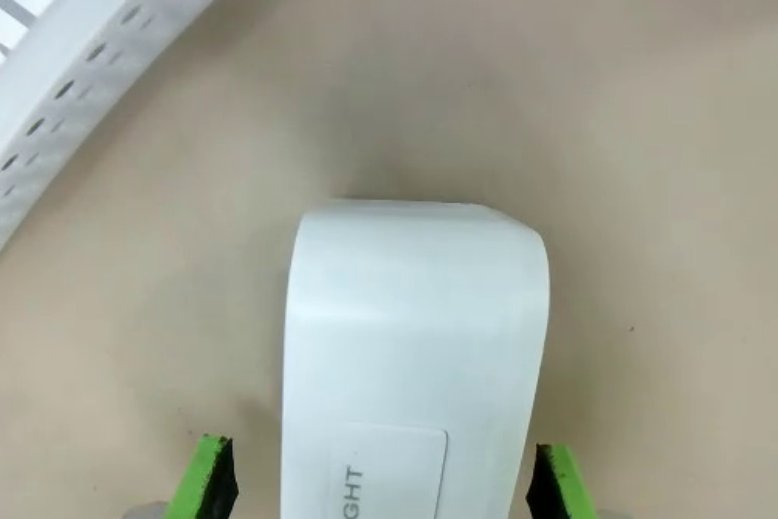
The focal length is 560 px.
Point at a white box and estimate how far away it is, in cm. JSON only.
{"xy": [411, 349], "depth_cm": 9.9}
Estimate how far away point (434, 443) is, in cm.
10.2
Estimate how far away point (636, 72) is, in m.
0.15
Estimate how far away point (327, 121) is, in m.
0.16
